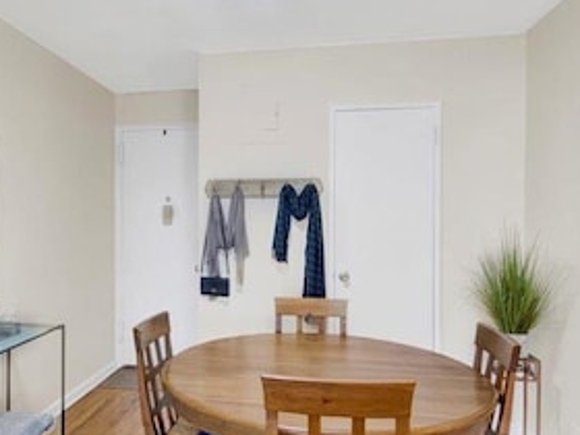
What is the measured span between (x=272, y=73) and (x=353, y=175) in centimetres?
91

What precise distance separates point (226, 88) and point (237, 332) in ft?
5.71

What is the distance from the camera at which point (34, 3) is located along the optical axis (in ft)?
8.73

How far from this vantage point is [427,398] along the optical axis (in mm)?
1828

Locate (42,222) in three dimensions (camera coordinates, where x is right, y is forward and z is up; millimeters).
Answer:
(-1687, 3263, -37)

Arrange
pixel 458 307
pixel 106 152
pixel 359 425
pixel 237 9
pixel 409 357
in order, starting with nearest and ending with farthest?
pixel 359 425 < pixel 409 357 < pixel 237 9 < pixel 458 307 < pixel 106 152

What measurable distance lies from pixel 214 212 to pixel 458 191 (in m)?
1.63

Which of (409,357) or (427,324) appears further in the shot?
(427,324)

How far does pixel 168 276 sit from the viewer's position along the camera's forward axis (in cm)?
446

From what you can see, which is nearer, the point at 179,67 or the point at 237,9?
the point at 237,9

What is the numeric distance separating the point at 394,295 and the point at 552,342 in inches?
36.3

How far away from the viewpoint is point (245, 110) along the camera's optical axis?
11.9 feet

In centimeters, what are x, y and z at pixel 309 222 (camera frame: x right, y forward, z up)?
(10, 351, -4)

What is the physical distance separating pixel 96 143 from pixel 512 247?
126 inches

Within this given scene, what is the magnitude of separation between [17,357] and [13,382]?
0.15 metres

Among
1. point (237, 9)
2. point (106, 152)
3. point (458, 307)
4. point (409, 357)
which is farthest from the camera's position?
point (106, 152)

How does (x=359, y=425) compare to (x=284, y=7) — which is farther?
(x=284, y=7)

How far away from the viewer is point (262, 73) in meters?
3.63

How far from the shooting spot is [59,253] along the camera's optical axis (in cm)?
348

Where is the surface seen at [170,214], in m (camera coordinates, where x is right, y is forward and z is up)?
(-1.09, 4.46, 0.02)

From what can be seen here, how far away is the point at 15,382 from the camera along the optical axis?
115 inches

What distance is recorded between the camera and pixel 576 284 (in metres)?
2.89

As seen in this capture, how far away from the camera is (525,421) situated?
3.11 m
